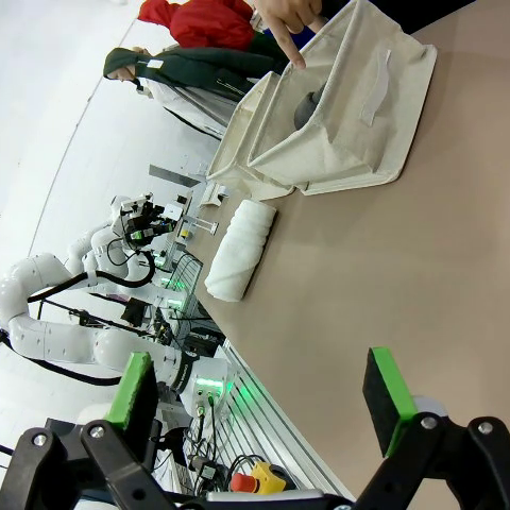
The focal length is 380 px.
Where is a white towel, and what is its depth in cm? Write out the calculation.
Location: (240, 252)
Edge pixels: (219, 298), (262, 203)
Apparent size = sqrt((262 - 219)**2 + (298 - 203)**2) = 104 px
Real size ~ 20.7 cm
Depth = focal length * real size / apparent size = 380 * 20.7 / 104 = 75.6 cm
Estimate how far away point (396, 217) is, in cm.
41.7
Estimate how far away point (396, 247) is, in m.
0.399
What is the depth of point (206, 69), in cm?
171.3
